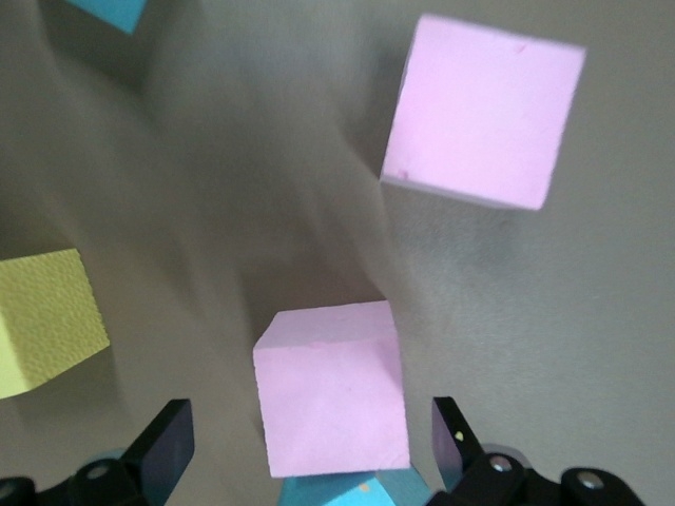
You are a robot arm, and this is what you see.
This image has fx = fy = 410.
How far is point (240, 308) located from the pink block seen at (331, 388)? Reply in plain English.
Estimated: 8.3 cm.
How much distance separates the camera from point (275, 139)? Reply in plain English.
That's 21.4 cm.
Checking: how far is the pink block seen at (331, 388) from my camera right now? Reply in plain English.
It's about 16.7 cm away.
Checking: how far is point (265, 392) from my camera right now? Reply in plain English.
16.9 cm from the camera.
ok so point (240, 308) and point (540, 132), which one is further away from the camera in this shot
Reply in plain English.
Point (240, 308) is the more distant one.
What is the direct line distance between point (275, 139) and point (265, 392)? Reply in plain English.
Estimated: 12.6 cm.
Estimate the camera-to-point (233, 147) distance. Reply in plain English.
Close to 21.6 cm.
